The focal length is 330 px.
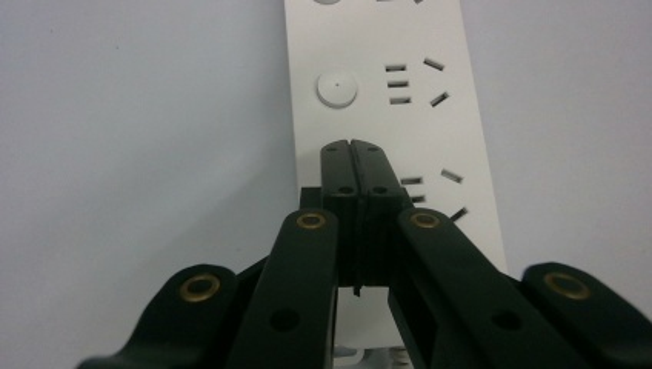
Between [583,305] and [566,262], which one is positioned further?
[566,262]

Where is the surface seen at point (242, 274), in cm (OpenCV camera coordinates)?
(-1.8, 1.9, 7.2)

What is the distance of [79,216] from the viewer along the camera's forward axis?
14.3cm

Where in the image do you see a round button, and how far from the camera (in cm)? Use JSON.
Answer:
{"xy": [337, 89], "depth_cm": 12.6}

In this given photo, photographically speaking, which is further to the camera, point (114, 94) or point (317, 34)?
point (114, 94)

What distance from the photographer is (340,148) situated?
4.17 inches

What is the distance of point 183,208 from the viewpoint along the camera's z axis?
0.143 metres

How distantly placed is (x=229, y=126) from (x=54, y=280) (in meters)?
0.097

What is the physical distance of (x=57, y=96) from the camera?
15.3cm

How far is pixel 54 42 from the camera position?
15.8 cm

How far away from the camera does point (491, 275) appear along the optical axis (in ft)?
0.199

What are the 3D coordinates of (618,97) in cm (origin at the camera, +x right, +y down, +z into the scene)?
(14.1, -4.2, 15.9)

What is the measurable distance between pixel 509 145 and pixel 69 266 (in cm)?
20.1

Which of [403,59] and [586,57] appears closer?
[403,59]

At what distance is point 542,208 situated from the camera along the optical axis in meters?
0.149

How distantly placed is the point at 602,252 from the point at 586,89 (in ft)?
0.253

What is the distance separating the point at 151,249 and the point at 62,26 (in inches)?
4.67

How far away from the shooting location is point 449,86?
0.128 meters
